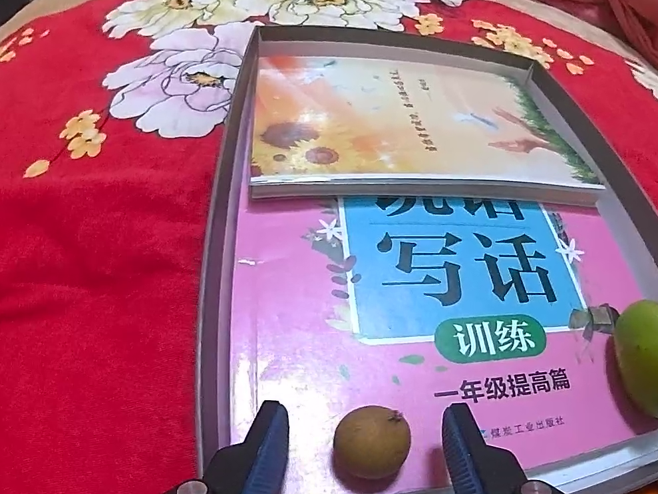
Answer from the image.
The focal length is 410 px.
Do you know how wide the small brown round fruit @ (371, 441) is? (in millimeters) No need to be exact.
23 mm.
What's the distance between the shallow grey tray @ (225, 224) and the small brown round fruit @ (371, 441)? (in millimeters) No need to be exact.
100 mm.
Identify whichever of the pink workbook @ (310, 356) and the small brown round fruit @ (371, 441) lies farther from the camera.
The pink workbook.
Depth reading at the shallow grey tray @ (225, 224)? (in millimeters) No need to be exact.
154 mm.
